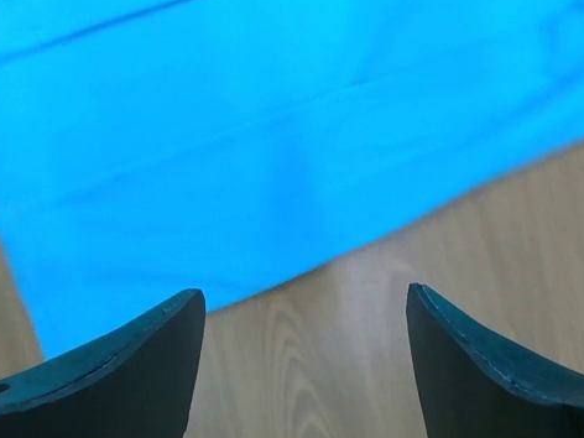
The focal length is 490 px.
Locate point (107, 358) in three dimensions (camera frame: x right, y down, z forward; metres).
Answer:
(-0.034, 0.026, 0.092)

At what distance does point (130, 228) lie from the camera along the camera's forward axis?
26.1 centimetres

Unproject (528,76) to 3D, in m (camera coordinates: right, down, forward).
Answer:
(0.132, -0.079, 0.265)

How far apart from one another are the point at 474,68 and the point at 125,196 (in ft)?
0.66

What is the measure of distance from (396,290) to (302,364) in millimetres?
67

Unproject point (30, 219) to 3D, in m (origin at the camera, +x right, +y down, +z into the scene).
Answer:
(-0.134, 0.000, 0.258)

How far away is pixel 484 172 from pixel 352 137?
0.08m

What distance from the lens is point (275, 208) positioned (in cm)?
26.4

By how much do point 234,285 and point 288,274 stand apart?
30mm

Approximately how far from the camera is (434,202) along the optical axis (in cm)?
26.8

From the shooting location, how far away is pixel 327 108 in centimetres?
26.3

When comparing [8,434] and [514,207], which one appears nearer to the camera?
[8,434]

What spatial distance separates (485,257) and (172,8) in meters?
0.22

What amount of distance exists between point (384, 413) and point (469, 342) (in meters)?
0.20

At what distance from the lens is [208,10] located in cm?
25.9

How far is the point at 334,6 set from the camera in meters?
0.26

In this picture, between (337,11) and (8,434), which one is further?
(337,11)

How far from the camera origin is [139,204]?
26.1 centimetres

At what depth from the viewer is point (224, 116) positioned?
0.26 meters

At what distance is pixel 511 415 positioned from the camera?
66 mm
